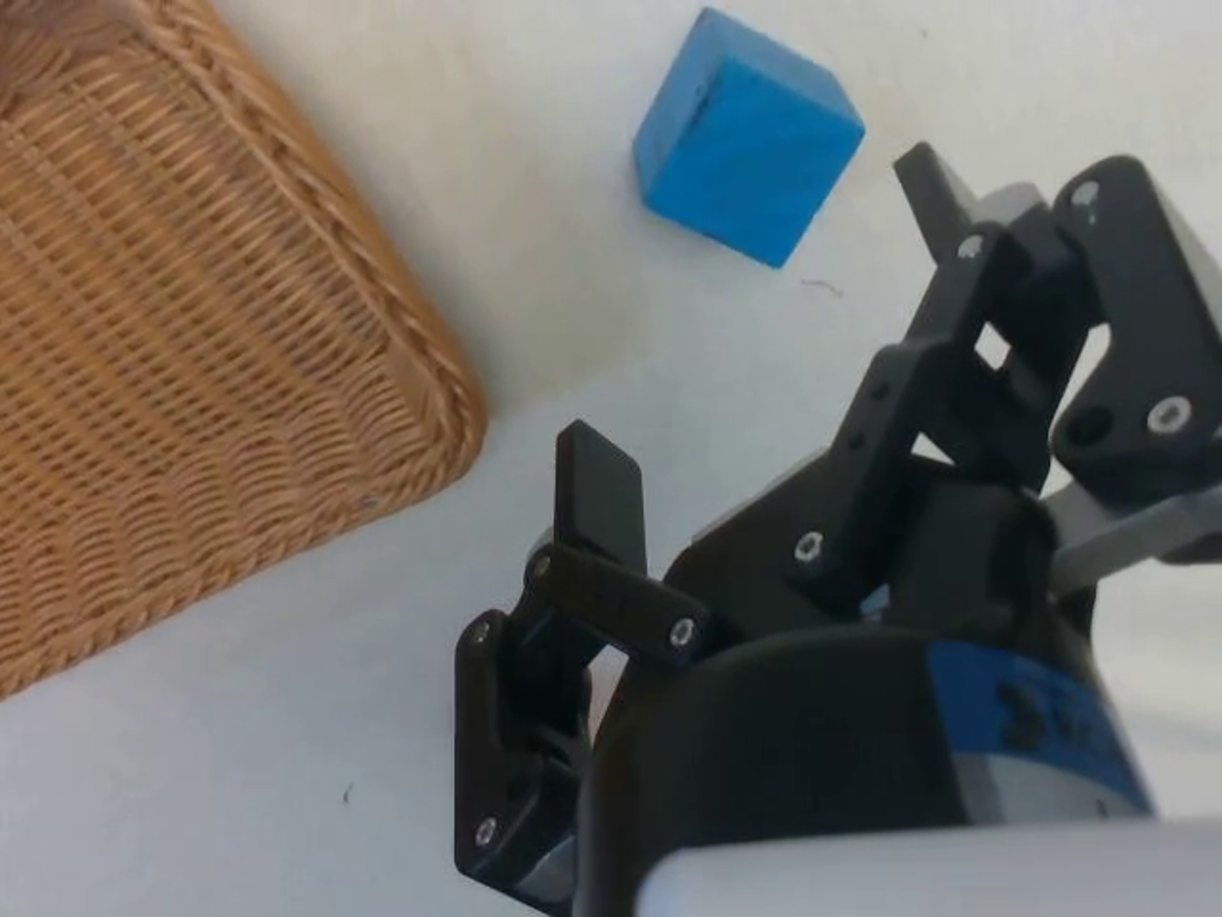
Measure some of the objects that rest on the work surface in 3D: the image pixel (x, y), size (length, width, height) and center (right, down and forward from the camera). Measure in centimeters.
blue cube: [745, 136], [5.1, 5.1, 5.1], [3.9, -10.1, 35.9] cm

